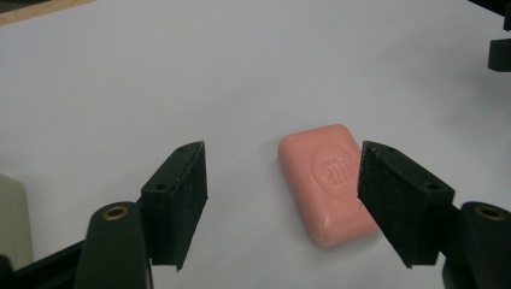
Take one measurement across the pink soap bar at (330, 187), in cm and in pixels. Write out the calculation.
Real size ≈ 7.4 cm
Edge pixels: (311, 130), (347, 238)
Size in the image = √((347 - 311)² + (238 - 130)²) = 114 px
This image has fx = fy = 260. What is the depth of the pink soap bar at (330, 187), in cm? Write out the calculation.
Depth = focal length · real size / size in the image = 260 · 7.4 / 114 = 16.9 cm
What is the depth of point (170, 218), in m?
0.069
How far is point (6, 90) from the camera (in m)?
0.232
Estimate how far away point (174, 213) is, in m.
0.069
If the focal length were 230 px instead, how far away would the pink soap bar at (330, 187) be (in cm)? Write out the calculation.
Depth = focal length · real size / size in the image = 230 · 7.4 / 114 = 14.9 cm
